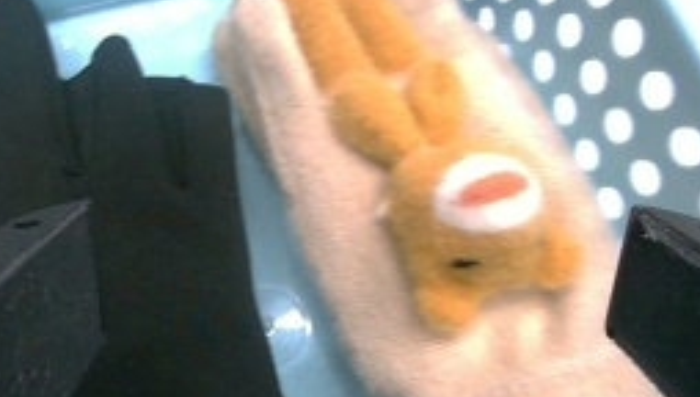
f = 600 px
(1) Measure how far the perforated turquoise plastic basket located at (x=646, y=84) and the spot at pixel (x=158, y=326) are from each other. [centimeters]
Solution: 13.0 centimeters
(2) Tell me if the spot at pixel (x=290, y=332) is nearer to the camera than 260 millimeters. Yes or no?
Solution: yes
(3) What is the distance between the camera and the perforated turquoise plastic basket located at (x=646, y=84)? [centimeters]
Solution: 14.4 centimeters
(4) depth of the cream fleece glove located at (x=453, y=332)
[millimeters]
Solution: 139 millimeters
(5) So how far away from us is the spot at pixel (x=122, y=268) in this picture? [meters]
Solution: 0.149 meters
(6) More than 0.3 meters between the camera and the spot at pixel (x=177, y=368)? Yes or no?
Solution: no
